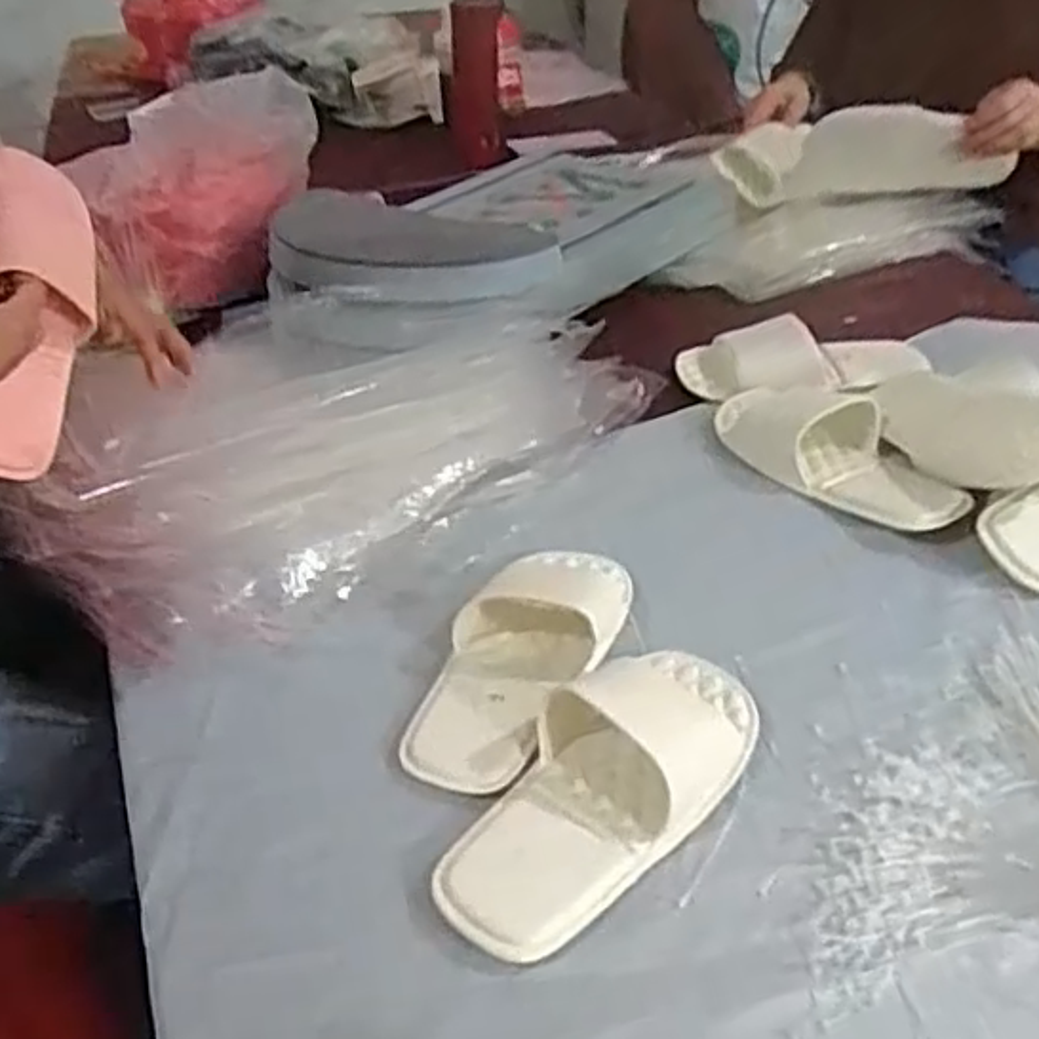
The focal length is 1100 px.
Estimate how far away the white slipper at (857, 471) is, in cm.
88.1
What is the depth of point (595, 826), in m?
0.59
